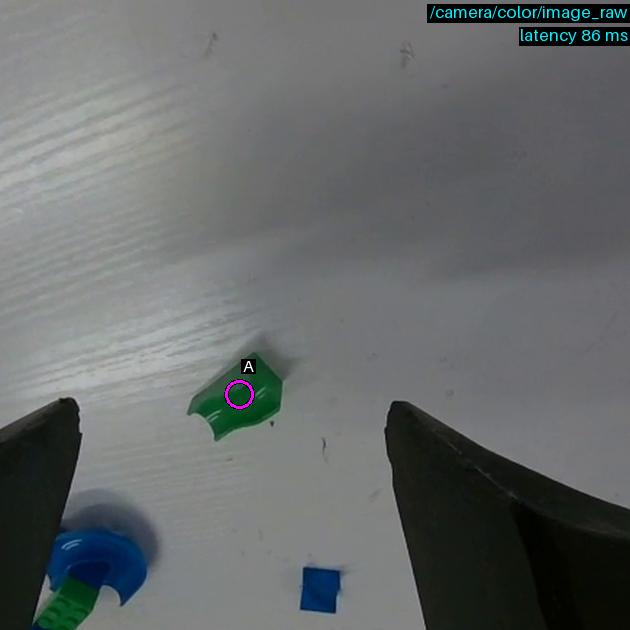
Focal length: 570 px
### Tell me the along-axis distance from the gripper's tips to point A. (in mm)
30 mm.

